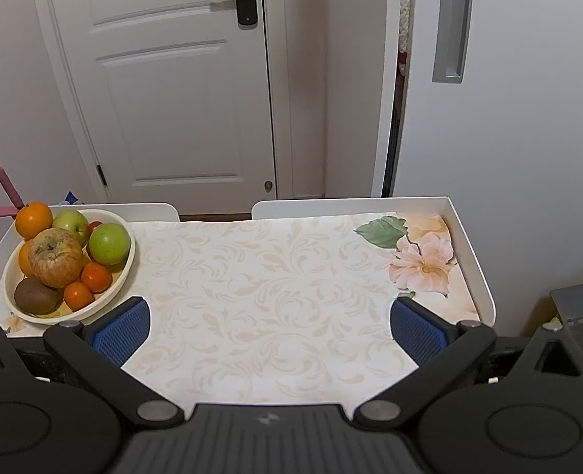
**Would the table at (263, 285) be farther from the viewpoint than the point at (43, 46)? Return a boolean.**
false

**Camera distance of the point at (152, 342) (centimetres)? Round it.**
Estimated at 39 cm.

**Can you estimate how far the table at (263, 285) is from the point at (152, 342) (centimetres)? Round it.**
About 15 cm apart.

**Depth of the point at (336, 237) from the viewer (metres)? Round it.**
0.51 m from the camera.

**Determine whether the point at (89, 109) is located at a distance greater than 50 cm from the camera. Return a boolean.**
true

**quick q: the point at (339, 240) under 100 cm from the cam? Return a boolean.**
true

